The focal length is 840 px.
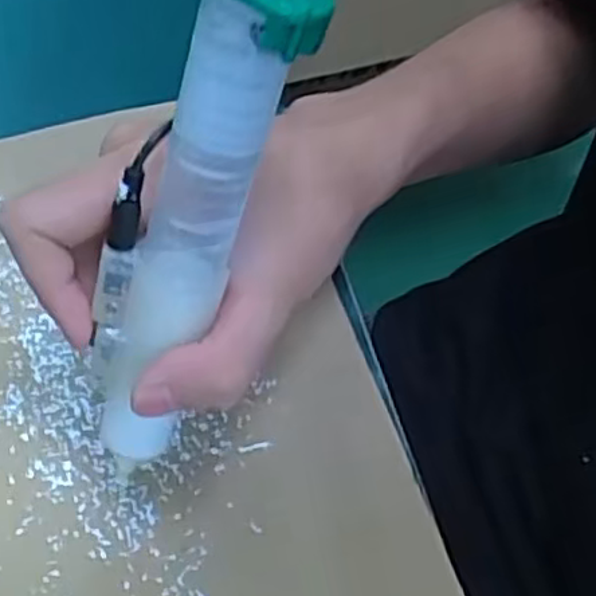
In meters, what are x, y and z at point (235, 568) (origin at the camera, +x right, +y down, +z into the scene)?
(-0.024, 0.105, 0.319)

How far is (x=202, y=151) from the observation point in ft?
0.71

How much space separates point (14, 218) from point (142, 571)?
0.15 meters

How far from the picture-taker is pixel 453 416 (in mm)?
447

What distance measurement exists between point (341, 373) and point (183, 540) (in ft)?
0.32

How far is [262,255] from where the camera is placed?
0.871 ft

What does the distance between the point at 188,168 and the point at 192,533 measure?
160mm

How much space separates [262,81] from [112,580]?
0.20 meters

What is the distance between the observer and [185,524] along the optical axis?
0.32m

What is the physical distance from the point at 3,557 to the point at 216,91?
0.20m

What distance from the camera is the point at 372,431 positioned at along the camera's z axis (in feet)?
1.17

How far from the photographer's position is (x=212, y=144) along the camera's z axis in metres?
0.22

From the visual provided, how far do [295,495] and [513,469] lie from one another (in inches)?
4.85

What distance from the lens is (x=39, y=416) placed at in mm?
324

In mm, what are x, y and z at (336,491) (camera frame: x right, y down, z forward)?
(14, 79, 342)

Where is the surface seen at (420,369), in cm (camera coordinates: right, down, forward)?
(6.6, 4.1, 48.3)

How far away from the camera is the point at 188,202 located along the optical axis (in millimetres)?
228

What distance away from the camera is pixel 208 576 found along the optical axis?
1.034 feet
